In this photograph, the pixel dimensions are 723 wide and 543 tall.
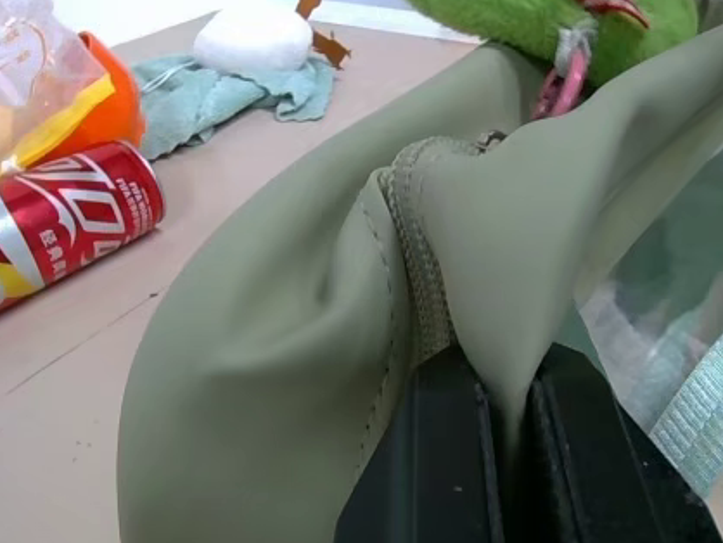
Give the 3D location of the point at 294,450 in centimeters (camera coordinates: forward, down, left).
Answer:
(9.5, 2.5, 0.9)

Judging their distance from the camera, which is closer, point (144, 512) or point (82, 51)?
point (144, 512)

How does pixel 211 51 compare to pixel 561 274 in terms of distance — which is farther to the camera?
pixel 211 51

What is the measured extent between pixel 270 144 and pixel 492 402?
448mm

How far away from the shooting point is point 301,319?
9.7 centimetres

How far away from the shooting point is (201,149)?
1.660 ft

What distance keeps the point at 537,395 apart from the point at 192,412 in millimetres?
46

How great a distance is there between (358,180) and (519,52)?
67mm

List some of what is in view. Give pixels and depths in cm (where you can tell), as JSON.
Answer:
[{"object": "crinkly clear bag", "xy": [0, 52]}, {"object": "white ball", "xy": [251, 52], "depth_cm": 56.1}]

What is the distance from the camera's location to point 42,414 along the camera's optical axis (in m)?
0.299

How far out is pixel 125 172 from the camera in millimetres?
384

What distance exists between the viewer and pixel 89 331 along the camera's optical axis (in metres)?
0.346

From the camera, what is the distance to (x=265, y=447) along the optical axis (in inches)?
3.71

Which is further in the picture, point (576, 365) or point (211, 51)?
point (211, 51)

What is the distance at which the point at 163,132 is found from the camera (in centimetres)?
49.7

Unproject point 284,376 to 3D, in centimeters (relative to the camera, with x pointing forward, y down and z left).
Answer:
(9.2, 1.4, 1.0)

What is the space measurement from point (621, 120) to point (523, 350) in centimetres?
4.7

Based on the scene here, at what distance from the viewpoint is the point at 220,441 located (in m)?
0.093
